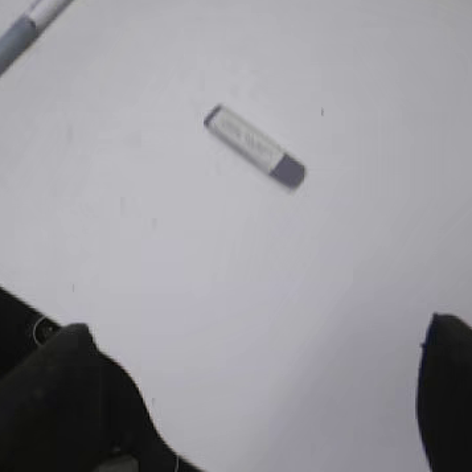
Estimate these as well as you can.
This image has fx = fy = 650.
To center the white pen at pixel (37, 21) on the gripper's axis, what sideways and vertical motion is required? Left by 0.118 metres, up by 0.032 metres.
Tell me how much farther the gripper must advance to line up with the white pen at pixel (37, 21). 0.276 metres.
Tell me if the tool tip is pointed at the blue-and-white eraser at pixel (225, 124) with no more than 0.01 metres of miss. Write 1 for yes and 0 for no. 0
Tell me whether the jaws would still fall short of the blue-and-white eraser at pixel (225, 124) once pushed 0.2 metres along their axis. Write 1 for yes and 0 for no. 1
